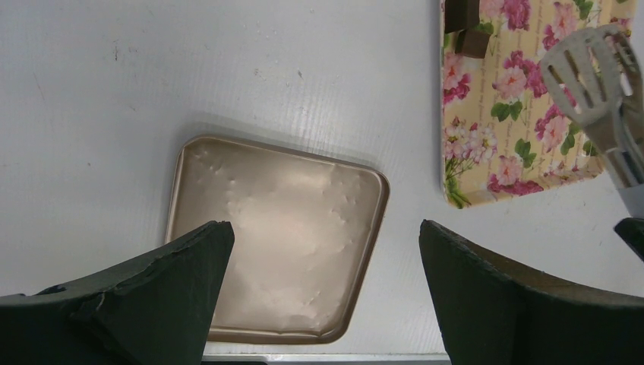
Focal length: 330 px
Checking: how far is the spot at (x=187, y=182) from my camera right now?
Estimated at 265 mm.

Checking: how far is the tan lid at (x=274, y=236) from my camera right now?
Estimated at 299 mm.

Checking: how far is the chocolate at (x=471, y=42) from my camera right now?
Estimated at 275 mm.

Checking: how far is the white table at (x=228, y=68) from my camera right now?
Estimated at 253 mm.

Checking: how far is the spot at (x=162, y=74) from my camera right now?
Estimated at 242 mm.

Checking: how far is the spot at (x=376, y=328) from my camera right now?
Estimated at 363 mm.

